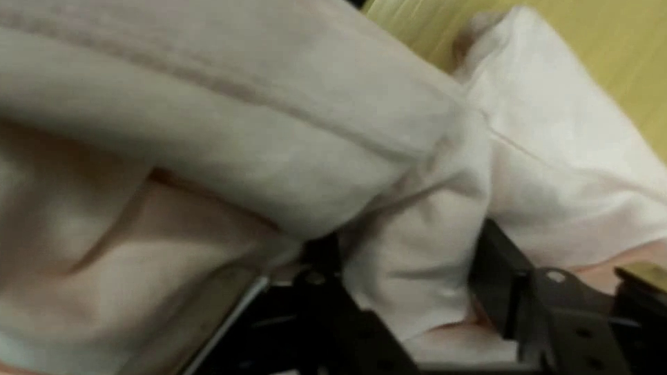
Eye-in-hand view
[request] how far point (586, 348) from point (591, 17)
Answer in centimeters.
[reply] 13.7 cm
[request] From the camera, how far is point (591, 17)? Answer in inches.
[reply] 7.2 in
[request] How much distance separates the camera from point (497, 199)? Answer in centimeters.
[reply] 16.1 cm
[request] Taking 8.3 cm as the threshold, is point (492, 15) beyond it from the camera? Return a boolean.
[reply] true
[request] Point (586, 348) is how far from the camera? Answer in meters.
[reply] 0.088 m
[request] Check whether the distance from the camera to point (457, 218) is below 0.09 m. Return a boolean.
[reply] false
